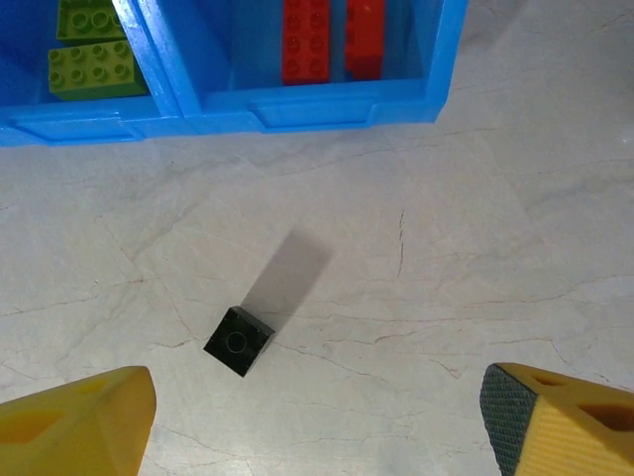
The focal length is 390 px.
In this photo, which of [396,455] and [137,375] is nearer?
[137,375]

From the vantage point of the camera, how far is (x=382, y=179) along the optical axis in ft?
0.886

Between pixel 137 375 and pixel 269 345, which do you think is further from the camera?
pixel 269 345

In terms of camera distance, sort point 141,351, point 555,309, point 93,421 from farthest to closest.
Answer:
point 141,351
point 555,309
point 93,421

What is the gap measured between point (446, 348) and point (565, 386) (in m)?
0.188

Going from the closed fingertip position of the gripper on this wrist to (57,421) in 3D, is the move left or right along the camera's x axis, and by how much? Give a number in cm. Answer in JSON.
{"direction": "left", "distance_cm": 4.5}

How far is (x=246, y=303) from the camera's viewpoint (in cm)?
27.1

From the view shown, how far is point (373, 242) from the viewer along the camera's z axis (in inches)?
10.50

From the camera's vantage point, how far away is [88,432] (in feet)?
0.222

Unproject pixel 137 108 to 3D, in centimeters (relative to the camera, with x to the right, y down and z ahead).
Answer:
(-10.4, -7.8, 23.0)

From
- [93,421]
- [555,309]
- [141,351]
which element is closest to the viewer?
[93,421]

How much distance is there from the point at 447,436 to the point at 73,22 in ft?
1.290

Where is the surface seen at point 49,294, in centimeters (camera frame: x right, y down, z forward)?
(-19.5, 4.0, 28.5)

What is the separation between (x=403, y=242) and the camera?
0.265m

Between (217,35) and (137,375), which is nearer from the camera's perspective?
(137,375)

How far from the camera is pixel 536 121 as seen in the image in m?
0.264

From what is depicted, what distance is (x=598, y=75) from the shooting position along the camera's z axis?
263 millimetres

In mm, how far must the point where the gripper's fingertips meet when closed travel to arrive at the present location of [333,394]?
181

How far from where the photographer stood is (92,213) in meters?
0.287

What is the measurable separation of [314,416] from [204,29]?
25.6 cm

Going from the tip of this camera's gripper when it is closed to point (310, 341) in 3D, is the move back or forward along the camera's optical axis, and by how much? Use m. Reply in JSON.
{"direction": "forward", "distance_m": 0.172}

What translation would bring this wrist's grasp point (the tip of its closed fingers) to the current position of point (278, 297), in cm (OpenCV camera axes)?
(-2.5, 0.5, 17.6)

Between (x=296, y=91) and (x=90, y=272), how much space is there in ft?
0.649

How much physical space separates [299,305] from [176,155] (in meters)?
0.142

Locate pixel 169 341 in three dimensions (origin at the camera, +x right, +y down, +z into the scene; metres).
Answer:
(-0.100, 0.072, 0.273)

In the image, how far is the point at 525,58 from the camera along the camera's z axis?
10.57 inches

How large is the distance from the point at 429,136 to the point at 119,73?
0.219 m
